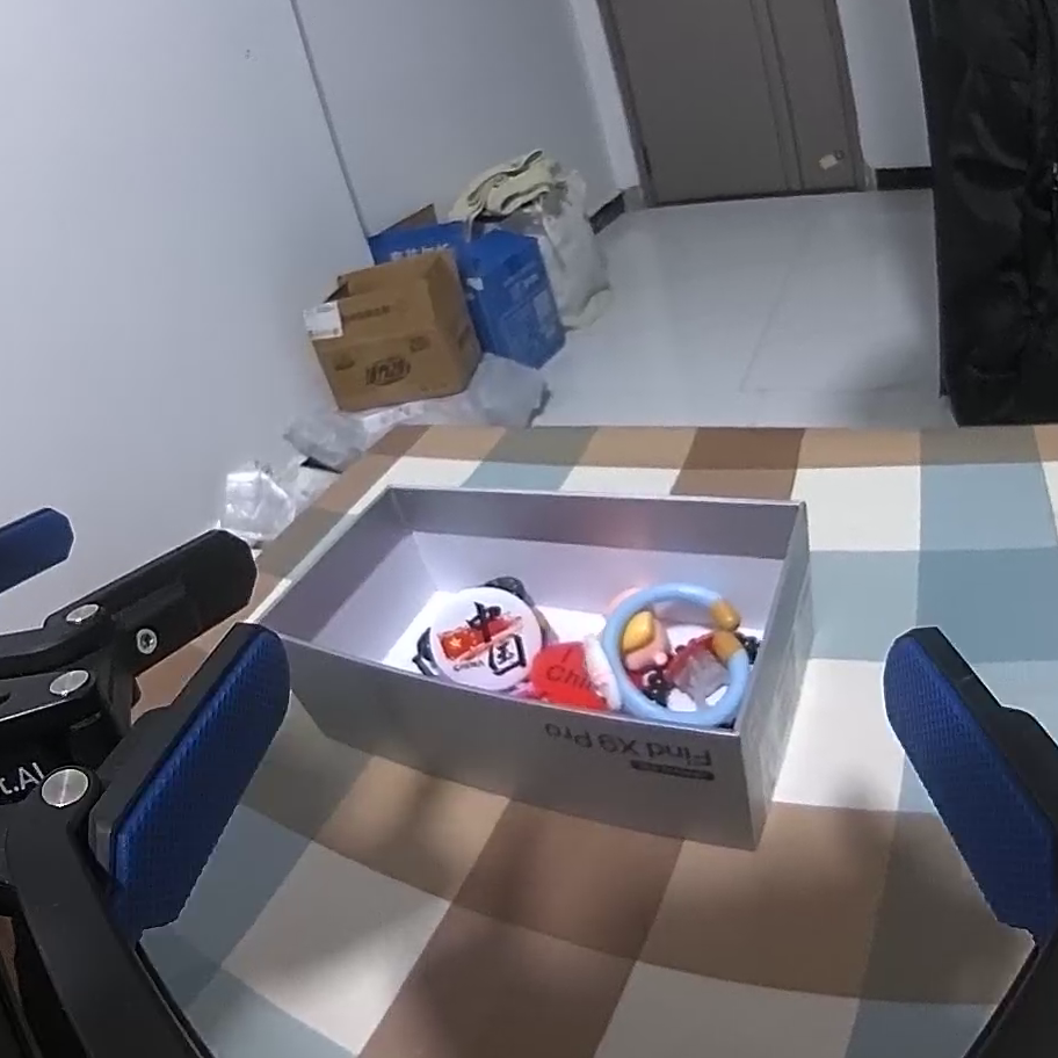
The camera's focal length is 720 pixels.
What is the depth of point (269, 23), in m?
1.14
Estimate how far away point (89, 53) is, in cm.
81.2
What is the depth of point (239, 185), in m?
1.13
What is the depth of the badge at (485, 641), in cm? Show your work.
True span ≈ 3.9 cm
Opposite edges: (441, 617), (530, 666)
Span in the image = √((530 − 441)² + (666 − 617)²) = 102 px
Distance = focal length × true span / span in the image = 720 × 3.9 / 102 = 27.5 cm
